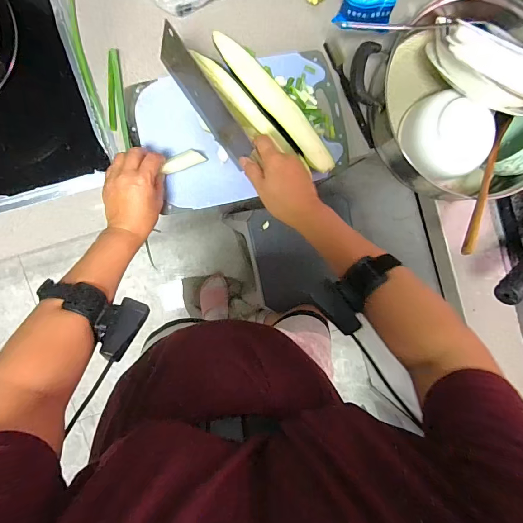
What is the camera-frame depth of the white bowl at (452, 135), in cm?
57.1
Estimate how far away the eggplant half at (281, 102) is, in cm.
55.4
